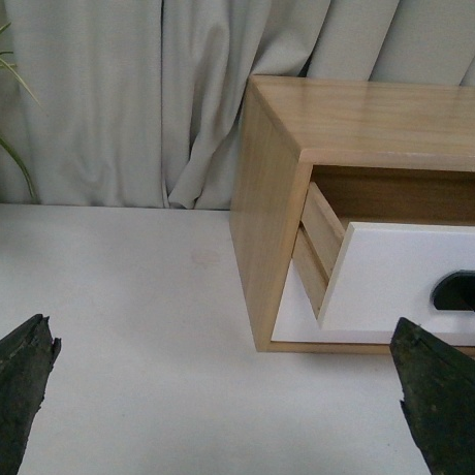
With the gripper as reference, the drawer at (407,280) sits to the right.
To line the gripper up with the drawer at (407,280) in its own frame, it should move 13 cm right and 7 cm down.
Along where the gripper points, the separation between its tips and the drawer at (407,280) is 13 cm.
